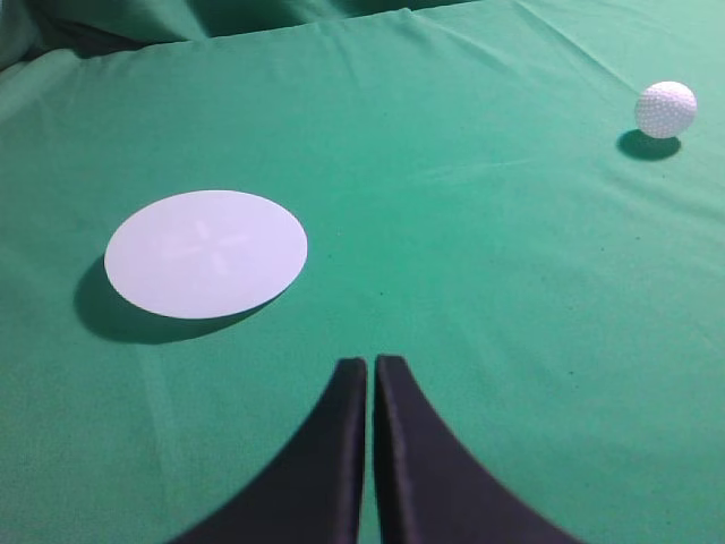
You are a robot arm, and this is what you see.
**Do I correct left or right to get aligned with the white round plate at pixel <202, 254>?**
left

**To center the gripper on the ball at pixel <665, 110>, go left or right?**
right

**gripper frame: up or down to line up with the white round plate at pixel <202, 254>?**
down

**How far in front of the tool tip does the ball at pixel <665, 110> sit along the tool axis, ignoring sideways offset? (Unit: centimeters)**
30.3

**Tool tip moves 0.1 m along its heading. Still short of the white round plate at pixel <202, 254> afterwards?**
yes

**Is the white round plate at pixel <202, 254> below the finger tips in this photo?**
no

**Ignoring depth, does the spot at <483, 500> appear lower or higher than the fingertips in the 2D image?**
lower

